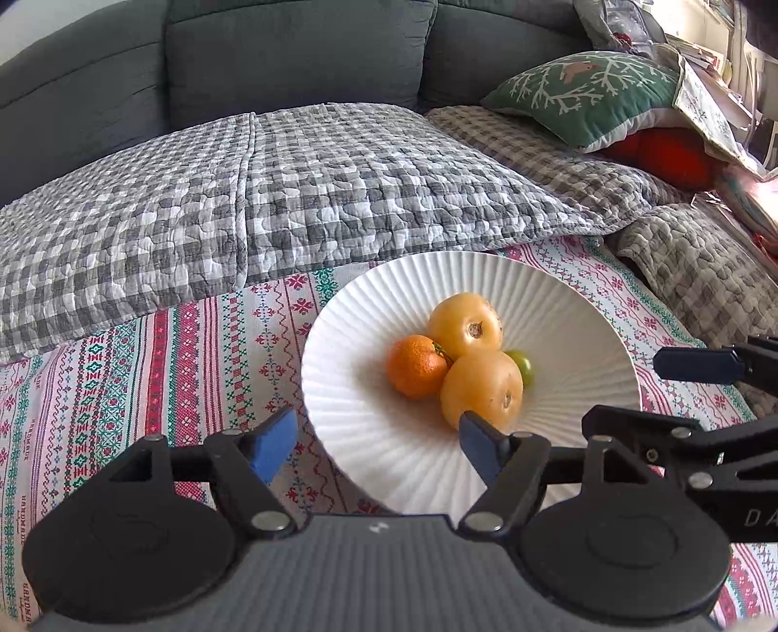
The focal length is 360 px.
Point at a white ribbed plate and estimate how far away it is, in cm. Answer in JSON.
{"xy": [574, 311], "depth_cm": 24.2}
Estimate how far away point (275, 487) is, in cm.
18.3
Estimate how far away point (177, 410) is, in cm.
22.1
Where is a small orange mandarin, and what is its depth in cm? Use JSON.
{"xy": [415, 365], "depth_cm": 20.3}
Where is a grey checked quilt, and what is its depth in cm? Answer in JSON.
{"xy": [273, 194], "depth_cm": 31.6}
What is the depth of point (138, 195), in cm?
32.2
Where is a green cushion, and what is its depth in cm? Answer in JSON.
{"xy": [584, 93], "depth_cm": 38.7}
